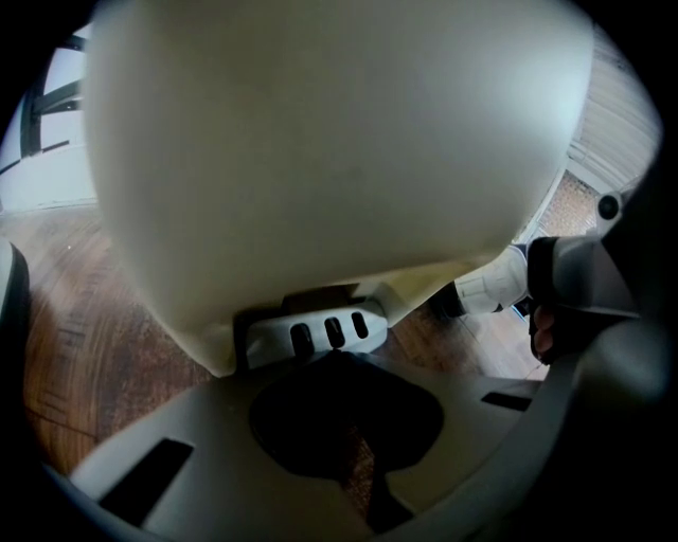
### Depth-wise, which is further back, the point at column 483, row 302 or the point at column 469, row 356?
the point at column 469, row 356

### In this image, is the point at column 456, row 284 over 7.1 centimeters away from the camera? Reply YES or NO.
YES

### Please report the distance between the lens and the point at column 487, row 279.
13.7 centimeters

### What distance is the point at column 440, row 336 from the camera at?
18.4 centimeters

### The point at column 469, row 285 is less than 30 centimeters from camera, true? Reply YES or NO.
YES

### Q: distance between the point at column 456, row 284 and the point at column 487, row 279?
3.7 centimeters

